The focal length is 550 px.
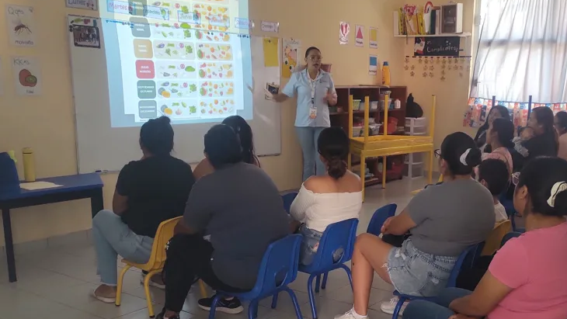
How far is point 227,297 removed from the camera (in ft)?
9.72

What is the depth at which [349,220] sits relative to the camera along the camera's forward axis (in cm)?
290

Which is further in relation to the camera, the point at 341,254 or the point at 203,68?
the point at 203,68

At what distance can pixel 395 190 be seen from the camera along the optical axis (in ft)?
21.6

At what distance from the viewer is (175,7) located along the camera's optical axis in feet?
16.2

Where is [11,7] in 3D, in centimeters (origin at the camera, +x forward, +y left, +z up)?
(407, 188, 106)

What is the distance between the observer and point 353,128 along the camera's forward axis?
6.69 metres

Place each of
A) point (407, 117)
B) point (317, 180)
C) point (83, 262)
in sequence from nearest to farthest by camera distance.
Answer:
point (317, 180) < point (83, 262) < point (407, 117)

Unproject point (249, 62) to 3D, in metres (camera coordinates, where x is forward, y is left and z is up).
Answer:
(5.64, 0.33, 0.98)

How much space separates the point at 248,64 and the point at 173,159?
2.74 meters

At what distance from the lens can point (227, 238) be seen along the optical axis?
2.61m

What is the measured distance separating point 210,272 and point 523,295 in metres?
1.51

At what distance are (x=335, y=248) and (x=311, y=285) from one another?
31cm

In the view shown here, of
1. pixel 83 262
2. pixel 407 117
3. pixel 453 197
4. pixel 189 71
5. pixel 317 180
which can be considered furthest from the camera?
pixel 407 117

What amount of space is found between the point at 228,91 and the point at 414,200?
334 centimetres

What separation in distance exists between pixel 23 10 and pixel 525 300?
3874 millimetres

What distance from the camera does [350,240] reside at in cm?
301

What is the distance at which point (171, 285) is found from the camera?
2.81 m

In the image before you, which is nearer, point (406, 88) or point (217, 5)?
point (217, 5)

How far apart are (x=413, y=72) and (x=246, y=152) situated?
16.7 ft

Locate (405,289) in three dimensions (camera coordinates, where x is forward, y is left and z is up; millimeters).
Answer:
(2529, -575, -610)

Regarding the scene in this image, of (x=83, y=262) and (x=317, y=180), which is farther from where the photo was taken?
(x=83, y=262)

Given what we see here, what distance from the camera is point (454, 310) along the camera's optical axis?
73.7 inches
